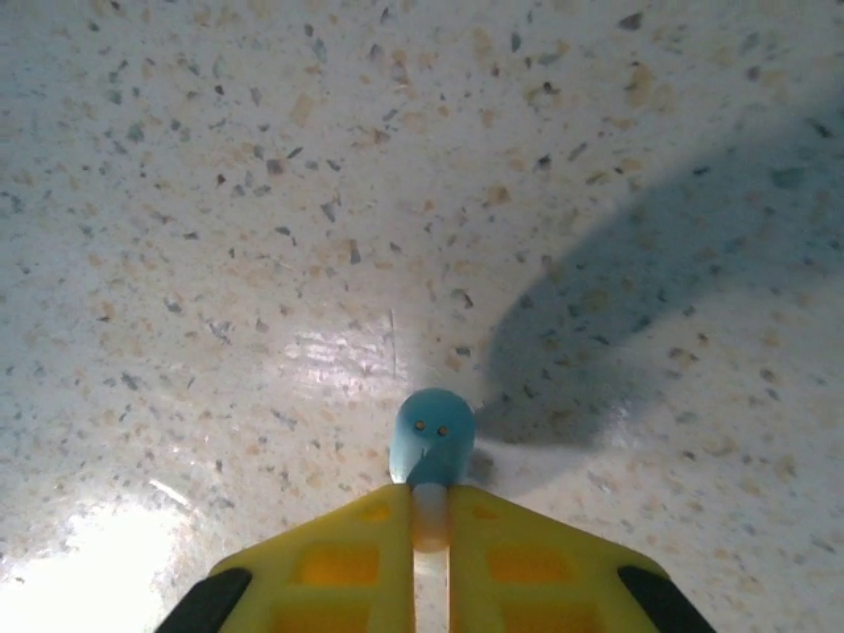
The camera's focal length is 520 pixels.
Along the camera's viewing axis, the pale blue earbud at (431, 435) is 9.2 cm out.
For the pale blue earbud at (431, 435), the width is 1.5 cm.
